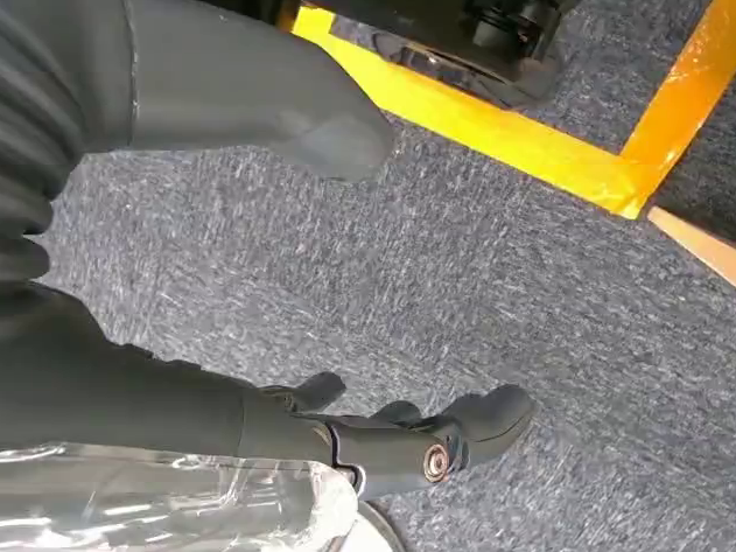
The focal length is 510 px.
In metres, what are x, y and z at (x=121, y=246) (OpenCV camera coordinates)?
(-0.450, -0.053, 0.951)

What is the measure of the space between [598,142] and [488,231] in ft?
0.579

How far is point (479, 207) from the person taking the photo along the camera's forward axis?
0.680 m

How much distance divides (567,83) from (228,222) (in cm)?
55.4

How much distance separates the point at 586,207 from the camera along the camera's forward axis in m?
0.625

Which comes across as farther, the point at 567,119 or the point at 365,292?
the point at 365,292

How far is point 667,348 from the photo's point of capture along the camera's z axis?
0.622 m

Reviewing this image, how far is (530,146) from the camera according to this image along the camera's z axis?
25.04 inches

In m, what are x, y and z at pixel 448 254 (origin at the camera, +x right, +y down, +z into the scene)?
(0.115, -0.030, 0.712)

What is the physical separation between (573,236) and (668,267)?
120 mm

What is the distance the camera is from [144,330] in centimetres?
98.0

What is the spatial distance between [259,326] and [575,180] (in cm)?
55.1

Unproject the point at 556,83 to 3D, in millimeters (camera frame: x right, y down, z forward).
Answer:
(233, -237, 607)

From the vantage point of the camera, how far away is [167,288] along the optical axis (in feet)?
3.061

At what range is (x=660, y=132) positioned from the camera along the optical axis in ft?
1.880

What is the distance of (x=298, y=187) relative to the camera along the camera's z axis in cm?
78.3

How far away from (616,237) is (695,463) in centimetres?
32.4

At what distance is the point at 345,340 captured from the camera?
0.811m

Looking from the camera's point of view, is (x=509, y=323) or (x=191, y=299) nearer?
(x=509, y=323)

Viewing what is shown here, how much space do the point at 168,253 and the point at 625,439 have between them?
2.598 feet

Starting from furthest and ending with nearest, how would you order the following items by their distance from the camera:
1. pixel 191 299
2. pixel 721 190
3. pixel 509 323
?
pixel 191 299 > pixel 509 323 > pixel 721 190

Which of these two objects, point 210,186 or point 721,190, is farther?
point 210,186

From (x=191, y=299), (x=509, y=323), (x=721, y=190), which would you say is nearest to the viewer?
(x=721, y=190)
